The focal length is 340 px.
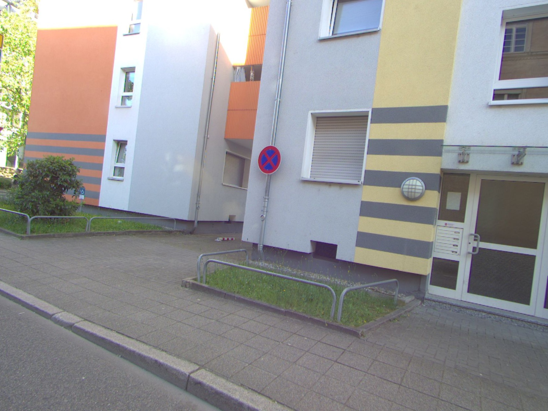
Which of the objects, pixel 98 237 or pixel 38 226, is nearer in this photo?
pixel 38 226

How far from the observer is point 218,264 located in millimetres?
7434

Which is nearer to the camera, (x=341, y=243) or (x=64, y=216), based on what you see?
(x=341, y=243)

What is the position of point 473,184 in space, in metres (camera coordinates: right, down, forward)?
(3.43, -0.35, 5.84)

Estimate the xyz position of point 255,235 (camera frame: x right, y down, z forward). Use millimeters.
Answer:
(-411, 646, 7451)

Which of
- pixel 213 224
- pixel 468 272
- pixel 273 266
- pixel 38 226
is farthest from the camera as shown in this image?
pixel 213 224

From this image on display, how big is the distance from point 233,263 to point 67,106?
1211 cm

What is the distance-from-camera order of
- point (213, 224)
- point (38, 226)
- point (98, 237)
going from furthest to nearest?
point (213, 224), point (98, 237), point (38, 226)

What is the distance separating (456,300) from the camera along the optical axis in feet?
19.0

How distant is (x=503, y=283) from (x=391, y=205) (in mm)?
2122

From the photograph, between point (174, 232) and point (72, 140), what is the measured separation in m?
7.08

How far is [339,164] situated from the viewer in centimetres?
689

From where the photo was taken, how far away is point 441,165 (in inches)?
225

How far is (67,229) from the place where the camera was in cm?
888

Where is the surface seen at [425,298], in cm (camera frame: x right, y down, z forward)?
(261, 154, 580)

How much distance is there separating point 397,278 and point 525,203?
3.28m

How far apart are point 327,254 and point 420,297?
1.87m

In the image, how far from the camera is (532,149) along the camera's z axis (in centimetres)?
514

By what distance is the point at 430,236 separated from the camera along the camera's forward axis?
18.8 ft

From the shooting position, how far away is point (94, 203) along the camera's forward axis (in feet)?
45.5

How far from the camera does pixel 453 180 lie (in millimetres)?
5977

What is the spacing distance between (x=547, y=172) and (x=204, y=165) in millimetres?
9890
